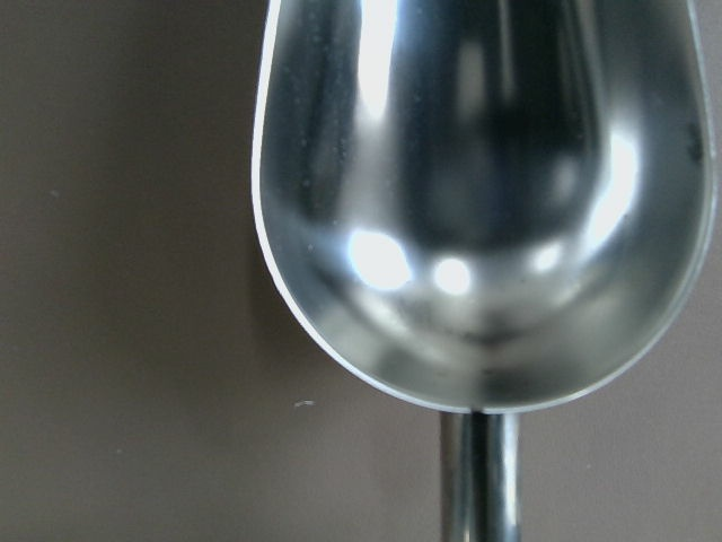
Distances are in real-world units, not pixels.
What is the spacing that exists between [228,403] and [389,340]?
6.0cm

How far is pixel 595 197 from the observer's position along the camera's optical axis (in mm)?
137

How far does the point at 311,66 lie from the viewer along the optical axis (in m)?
0.128

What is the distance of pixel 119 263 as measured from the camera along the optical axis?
5.70 inches

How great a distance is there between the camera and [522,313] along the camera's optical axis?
134mm

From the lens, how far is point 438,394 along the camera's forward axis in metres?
0.118

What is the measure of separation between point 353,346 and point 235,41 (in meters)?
0.083

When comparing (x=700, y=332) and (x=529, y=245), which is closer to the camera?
(x=529, y=245)

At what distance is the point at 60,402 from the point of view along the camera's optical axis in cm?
15.3

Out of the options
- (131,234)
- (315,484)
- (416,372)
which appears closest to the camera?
(416,372)

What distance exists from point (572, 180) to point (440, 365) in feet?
0.195

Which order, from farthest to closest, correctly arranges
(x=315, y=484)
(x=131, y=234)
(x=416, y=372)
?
(x=315, y=484)
(x=131, y=234)
(x=416, y=372)

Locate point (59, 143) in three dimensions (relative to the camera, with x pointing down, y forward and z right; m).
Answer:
(-0.033, 0.136, -0.079)

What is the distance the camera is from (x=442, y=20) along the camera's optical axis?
5.06 inches

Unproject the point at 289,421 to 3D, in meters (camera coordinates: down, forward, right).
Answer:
(0.047, 0.160, -0.022)

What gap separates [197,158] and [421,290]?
0.069 meters

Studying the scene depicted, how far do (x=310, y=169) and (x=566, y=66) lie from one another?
0.231 ft

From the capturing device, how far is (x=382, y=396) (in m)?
0.160

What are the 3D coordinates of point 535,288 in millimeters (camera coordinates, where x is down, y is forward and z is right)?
(5, 135, 45)

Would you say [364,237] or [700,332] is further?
[700,332]

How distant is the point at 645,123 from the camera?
0.138 metres

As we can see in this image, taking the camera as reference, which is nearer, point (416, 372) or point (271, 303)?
point (416, 372)
